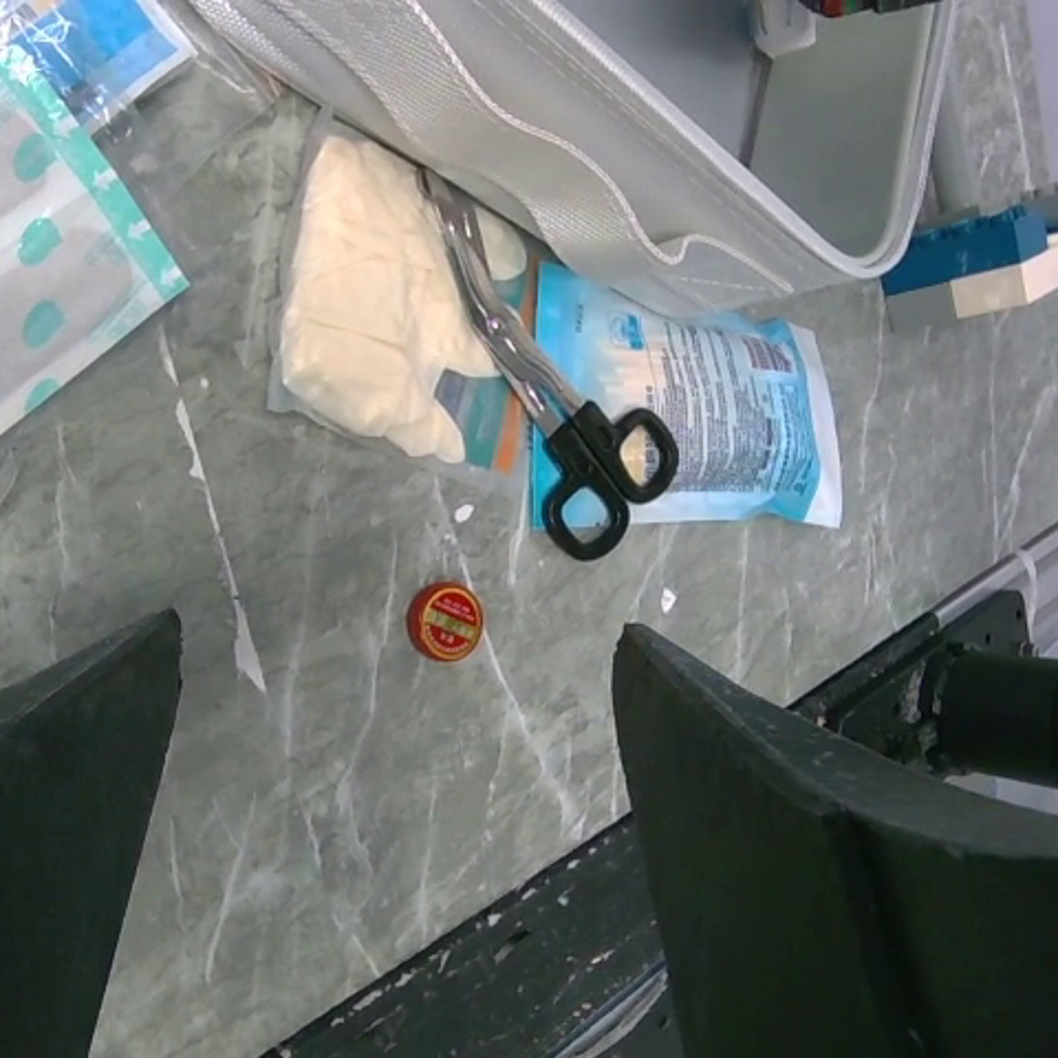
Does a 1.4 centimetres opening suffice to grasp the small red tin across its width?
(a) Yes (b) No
(b)
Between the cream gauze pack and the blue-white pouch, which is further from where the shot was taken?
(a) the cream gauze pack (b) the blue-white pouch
(b)
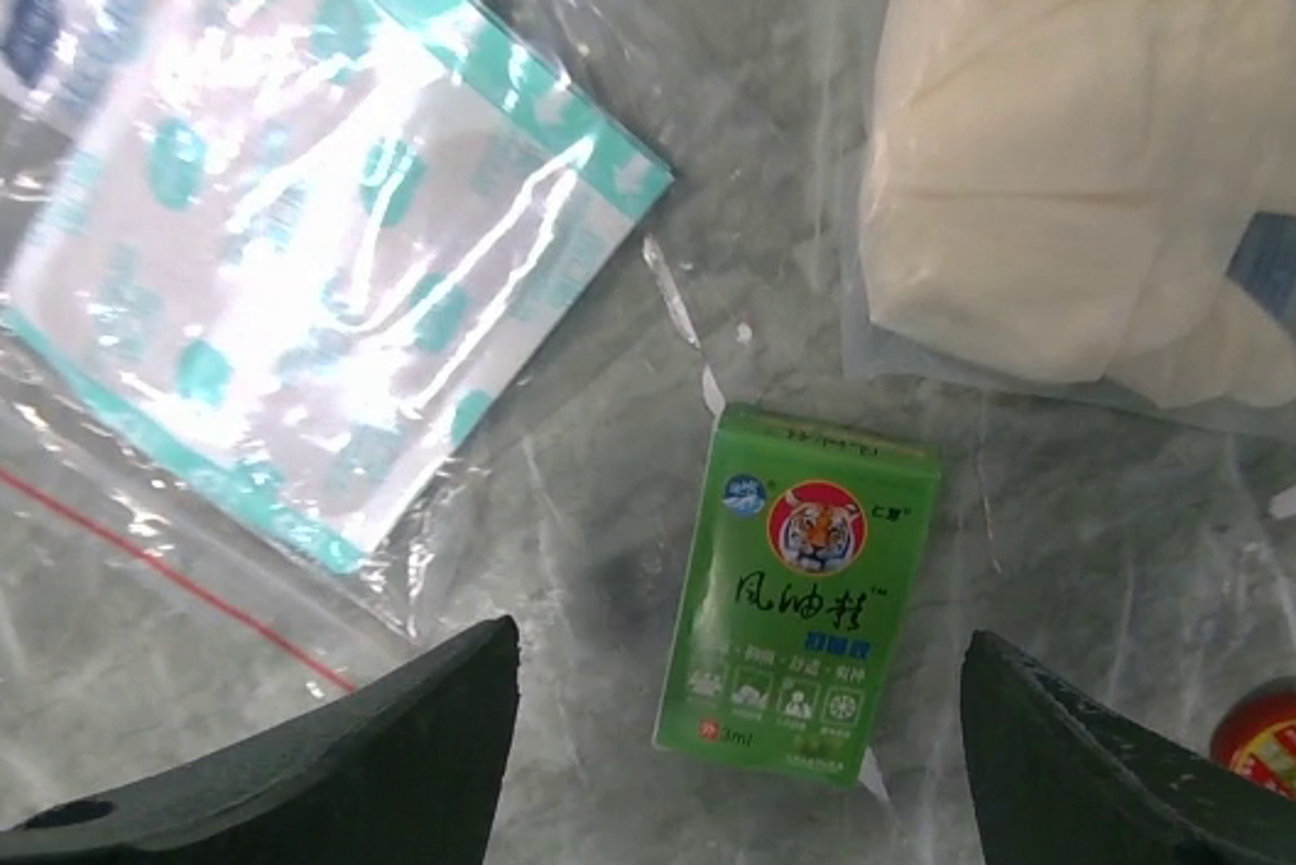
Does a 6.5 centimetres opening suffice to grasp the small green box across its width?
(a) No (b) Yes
(b)
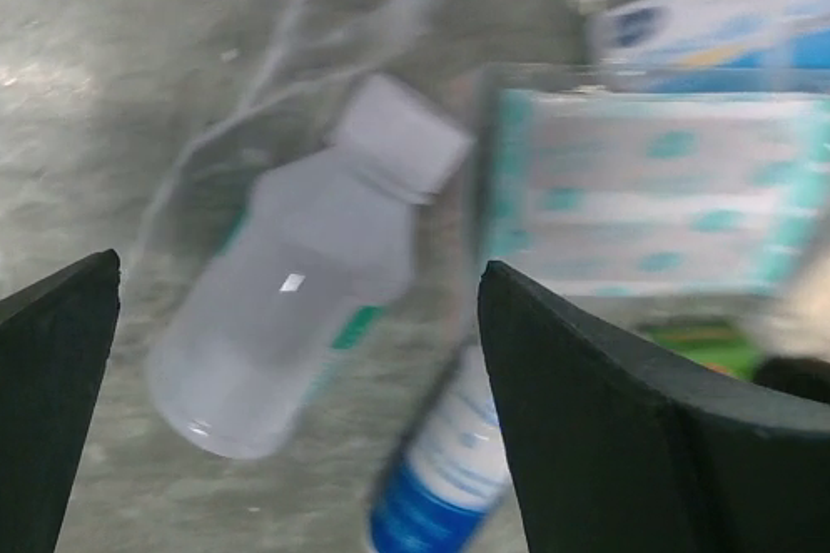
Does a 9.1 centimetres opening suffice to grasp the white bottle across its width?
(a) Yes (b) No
(a)
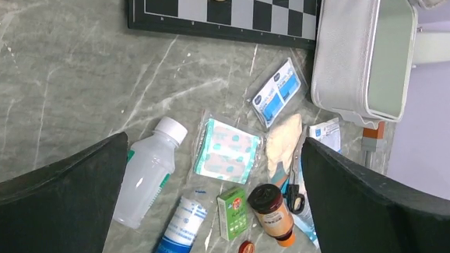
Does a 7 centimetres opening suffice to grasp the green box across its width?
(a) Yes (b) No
(a)
